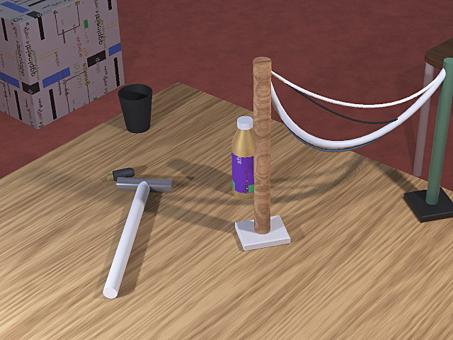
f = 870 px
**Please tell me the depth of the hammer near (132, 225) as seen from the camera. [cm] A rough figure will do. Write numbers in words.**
one hundred sixty centimetres

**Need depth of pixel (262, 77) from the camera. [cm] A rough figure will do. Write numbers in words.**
one hundred forty-one centimetres

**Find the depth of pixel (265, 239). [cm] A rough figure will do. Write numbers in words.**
one hundred fifty-eight centimetres

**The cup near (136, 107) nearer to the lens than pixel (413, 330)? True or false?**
false

